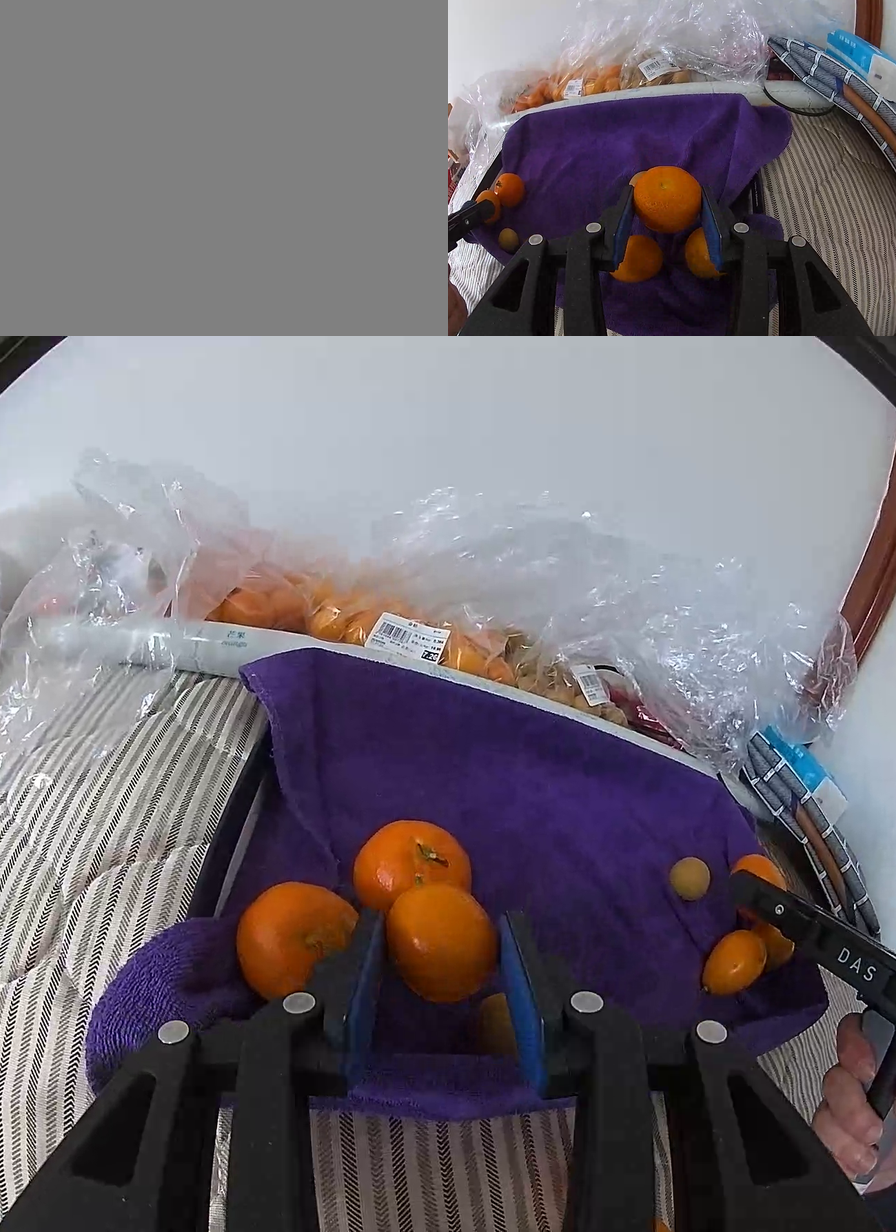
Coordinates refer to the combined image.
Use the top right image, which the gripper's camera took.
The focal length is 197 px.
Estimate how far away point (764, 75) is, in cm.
18.4
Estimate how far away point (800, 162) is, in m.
0.157
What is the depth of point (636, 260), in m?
0.098
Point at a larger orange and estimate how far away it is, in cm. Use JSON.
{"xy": [667, 198], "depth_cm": 10.0}
